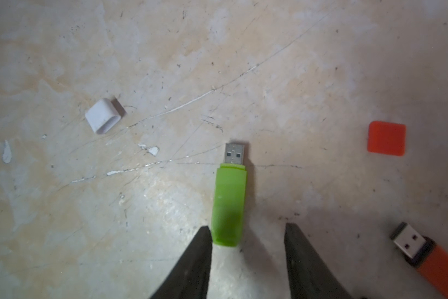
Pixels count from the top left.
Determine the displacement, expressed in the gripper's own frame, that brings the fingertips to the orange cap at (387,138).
8.1 centimetres to the right, 3.9 centimetres up, 3.3 centimetres forward
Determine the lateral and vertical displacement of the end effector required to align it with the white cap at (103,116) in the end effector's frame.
9.9 centimetres to the left, 4.3 centimetres up
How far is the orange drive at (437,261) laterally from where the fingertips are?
9.8 centimetres to the right
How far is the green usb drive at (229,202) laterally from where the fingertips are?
1.1 centimetres to the left
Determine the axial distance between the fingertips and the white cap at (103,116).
5.5 centimetres
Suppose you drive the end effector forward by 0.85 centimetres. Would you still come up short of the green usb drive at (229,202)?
yes
